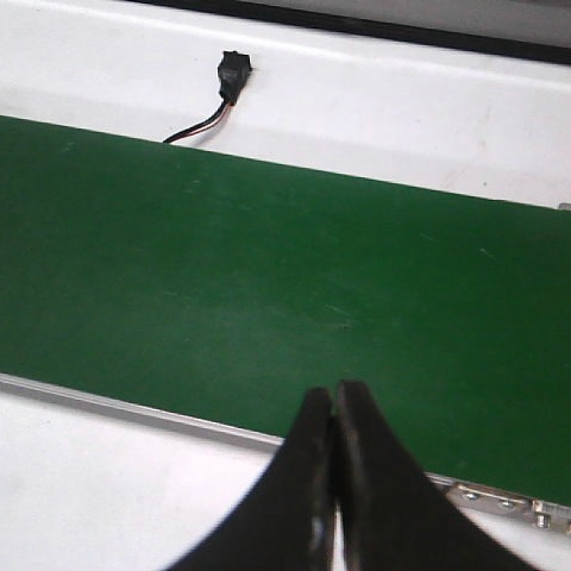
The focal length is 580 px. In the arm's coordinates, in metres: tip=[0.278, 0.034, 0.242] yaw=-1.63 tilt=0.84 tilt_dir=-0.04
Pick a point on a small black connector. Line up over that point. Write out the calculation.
Small black connector: at (234, 68)
Going straight down, the gripper lands at: (356, 515)
Error right in the image ≈ -0.080 m
Error up in the image ≈ 0.314 m
Image right, in the arm's axes = (cos(yaw), sin(yaw)) = (cos(-1.63), sin(-1.63)) = (-0.059, -0.998)
Image up, in the arm's axes = (-sin(yaw), cos(yaw)) = (0.998, -0.059)
Move = error right · image right + error up · image up = -0.080 · (-0.059, -0.998) + 0.314 · (0.998, -0.059) = (0.318, 0.061) m
New position = tip + move = (0.278, 0.034) + (0.318, 0.061) = (0.596, 0.095) m
Distance to move = √(0.318² + 0.061²) = 0.324 m
Lined up before moving (within 0.02 m)? 0.324 ≥ 0.02, so no
